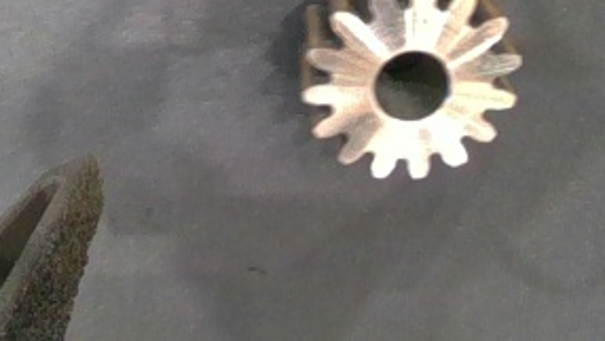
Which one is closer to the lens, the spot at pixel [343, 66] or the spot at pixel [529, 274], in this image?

spot at pixel [343, 66]

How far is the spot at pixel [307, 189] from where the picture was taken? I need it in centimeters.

17.9

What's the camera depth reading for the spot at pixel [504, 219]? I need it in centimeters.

18.5

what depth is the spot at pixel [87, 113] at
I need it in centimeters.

16.6

